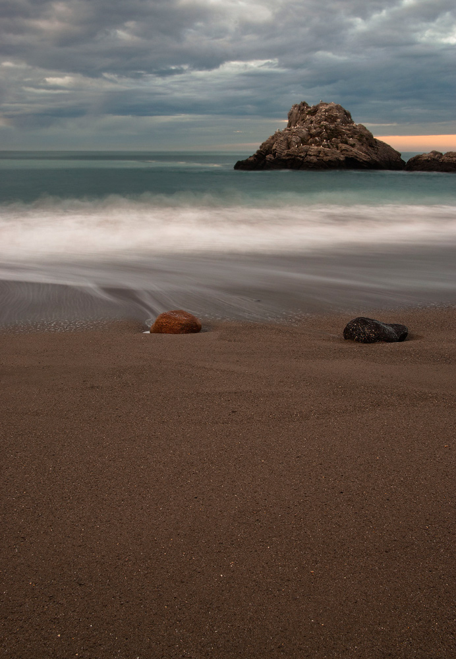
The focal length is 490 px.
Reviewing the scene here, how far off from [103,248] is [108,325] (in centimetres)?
462

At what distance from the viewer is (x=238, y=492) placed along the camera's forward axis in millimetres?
2002

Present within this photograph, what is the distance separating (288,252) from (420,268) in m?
2.36

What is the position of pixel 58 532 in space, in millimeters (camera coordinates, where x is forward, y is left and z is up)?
(1787, 612, -733)

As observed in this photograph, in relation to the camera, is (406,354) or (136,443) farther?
(406,354)

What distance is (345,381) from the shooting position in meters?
3.04

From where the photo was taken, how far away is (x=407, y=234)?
1131 cm

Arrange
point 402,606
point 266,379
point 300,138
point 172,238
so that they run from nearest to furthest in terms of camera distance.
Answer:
point 402,606 → point 266,379 → point 172,238 → point 300,138

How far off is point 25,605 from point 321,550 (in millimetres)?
973

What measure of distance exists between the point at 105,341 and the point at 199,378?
1173mm

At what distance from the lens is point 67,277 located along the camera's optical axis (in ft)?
22.2

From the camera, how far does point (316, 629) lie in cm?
146

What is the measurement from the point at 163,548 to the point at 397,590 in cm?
78

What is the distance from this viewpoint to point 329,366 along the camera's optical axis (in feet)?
10.8

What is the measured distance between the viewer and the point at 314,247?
373 inches

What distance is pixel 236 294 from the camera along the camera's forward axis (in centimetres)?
592

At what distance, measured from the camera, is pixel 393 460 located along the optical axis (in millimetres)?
2215

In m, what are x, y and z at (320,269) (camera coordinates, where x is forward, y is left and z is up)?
(7.45, -1.40, 0.91)

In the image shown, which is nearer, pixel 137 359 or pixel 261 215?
pixel 137 359

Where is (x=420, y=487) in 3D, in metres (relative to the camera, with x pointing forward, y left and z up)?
(2.03, -0.79, -0.65)

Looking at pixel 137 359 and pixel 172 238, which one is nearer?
pixel 137 359

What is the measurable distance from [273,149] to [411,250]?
51905mm

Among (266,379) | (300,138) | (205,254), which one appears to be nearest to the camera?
(266,379)
